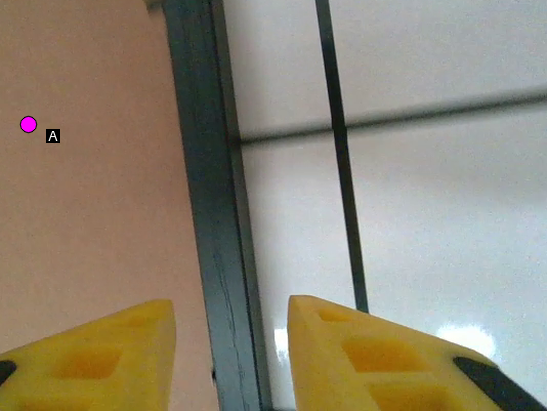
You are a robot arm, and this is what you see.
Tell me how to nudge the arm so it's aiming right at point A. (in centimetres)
7.8 to the left, 1.8 up

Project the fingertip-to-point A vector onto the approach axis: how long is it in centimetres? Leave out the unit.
8.0

